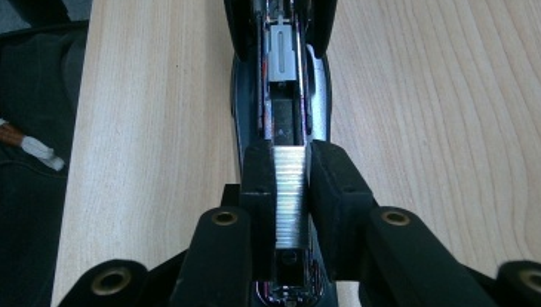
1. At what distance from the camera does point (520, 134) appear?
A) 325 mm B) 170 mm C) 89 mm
B
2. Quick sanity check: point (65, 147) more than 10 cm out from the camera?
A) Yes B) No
A
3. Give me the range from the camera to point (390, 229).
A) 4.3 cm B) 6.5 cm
B
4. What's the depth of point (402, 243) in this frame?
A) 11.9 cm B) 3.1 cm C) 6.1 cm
C
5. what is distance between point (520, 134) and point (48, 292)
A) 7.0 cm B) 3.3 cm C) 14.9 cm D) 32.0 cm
D
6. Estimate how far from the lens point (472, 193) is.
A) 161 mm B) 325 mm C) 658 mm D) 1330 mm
A
